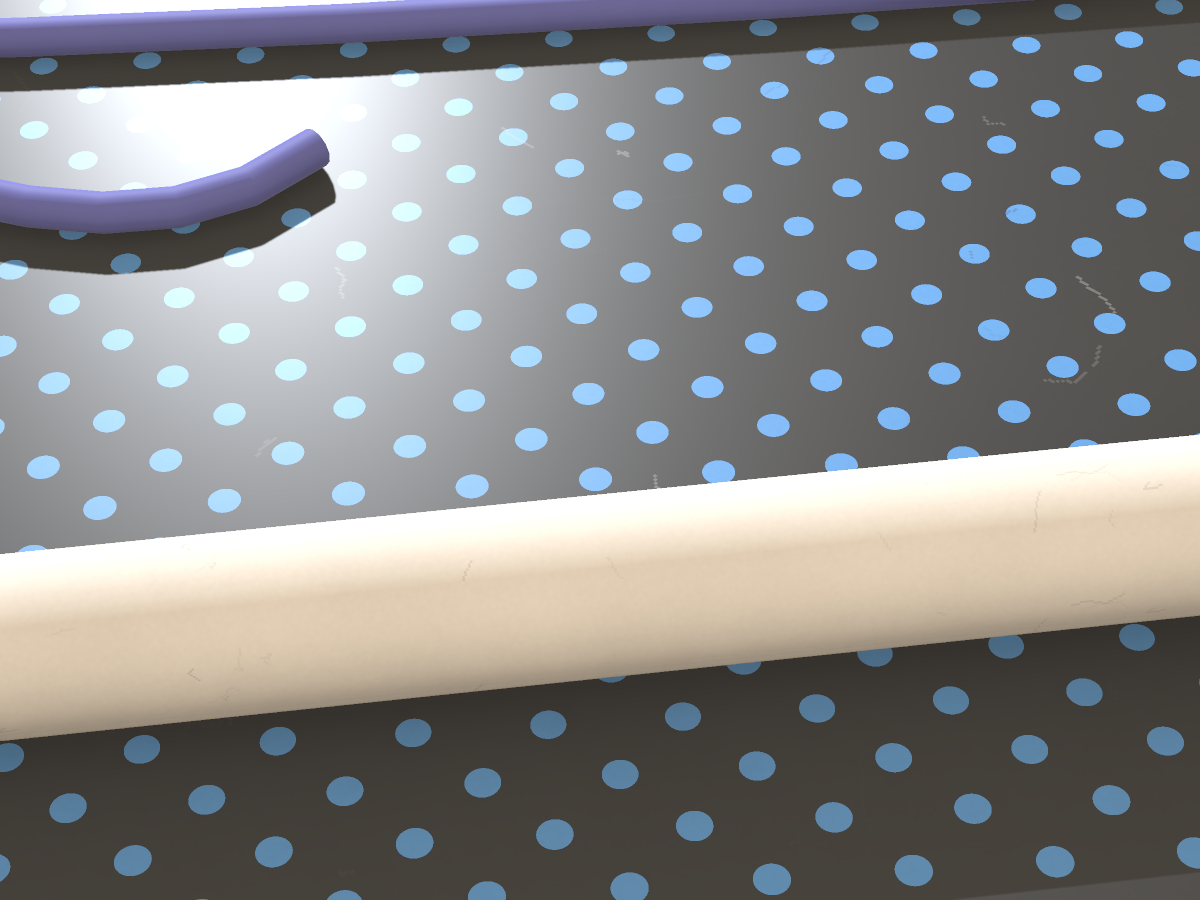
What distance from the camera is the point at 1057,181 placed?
16.72 inches

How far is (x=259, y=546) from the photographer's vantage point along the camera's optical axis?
1.101 feet

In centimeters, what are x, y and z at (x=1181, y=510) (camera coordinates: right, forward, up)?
(7.7, 33.9, -0.8)

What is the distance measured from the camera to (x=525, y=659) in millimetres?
336

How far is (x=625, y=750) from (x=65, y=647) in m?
0.075

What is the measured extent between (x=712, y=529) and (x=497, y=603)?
0.030m

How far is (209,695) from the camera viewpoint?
0.333 metres

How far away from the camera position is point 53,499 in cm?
37.8

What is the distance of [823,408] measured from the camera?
0.388 metres

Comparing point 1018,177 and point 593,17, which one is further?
point 593,17

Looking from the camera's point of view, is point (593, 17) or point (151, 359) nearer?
point (151, 359)

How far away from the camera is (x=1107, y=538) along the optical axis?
338 mm

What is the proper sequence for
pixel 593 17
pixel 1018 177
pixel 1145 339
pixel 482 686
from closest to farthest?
pixel 482 686
pixel 1145 339
pixel 1018 177
pixel 593 17

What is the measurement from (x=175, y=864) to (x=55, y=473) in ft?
0.249

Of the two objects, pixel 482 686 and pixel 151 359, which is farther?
pixel 151 359

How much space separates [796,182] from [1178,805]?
0.136m

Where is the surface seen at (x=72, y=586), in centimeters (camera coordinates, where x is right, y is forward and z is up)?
(-6.8, 33.1, -1.8)

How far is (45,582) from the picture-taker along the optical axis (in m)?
0.332

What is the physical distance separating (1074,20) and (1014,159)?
42 millimetres

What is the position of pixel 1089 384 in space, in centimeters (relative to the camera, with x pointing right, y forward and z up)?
(7.5, 39.0, 1.0)

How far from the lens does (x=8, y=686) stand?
329 millimetres

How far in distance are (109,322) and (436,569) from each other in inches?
3.86

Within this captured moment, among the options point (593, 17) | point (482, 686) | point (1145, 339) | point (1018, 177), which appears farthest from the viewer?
point (593, 17)
